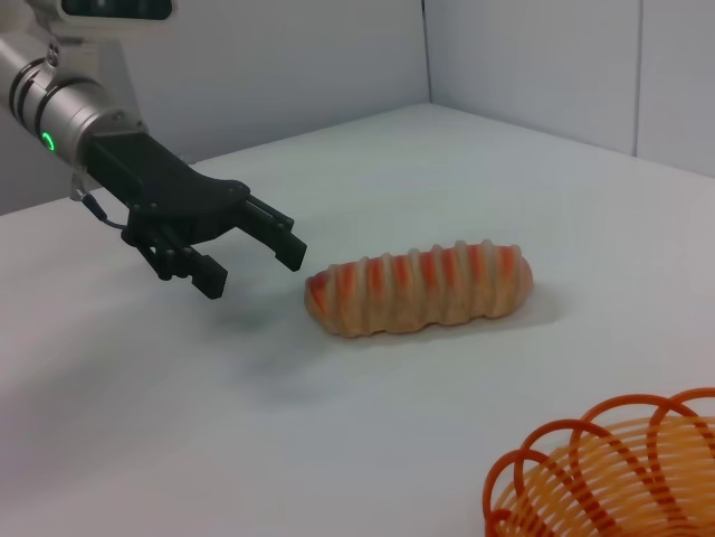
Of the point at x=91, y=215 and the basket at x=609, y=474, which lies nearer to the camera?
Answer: the basket at x=609, y=474
